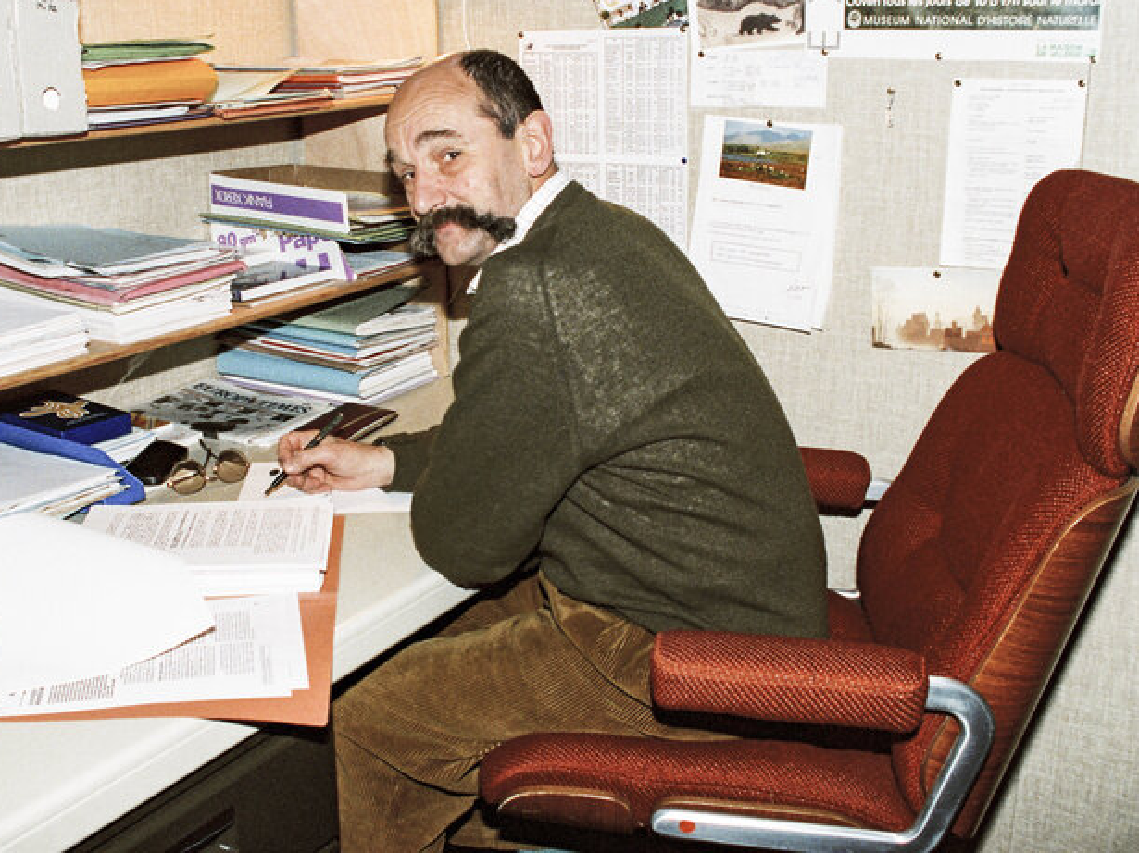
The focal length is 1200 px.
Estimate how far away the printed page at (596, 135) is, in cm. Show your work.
Endpoints: (676, 31), (676, 245)
True size ≈ 36.6 cm
Apparent size = 245 - 31 = 214 px
Depth = focal length × true size / apparent size = 1200 × 36.6 / 214 = 205.2 cm
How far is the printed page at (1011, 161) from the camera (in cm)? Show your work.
Endpoints: (999, 78), (999, 271)
True size ≈ 28.0 cm
Apparent size = 271 - 78 = 193 px
Depth = focal length × true size / apparent size = 1200 × 28.0 / 193 = 174.1 cm
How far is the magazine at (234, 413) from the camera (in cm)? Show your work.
Endpoints: (136, 410), (332, 407)
True size ≈ 33.9 cm
Apparent size = √((332 - 136)² + (410 - 407)²) = 196 px
Depth = focal length × true size / apparent size = 1200 × 33.9 / 196 = 207.6 cm
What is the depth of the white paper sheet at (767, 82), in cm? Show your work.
Endpoints: (688, 77), (828, 77)
True size ≈ 22.2 cm
Apparent size = 828 - 688 = 140 px
Depth = focal length × true size / apparent size = 1200 × 22.2 / 140 = 190.3 cm
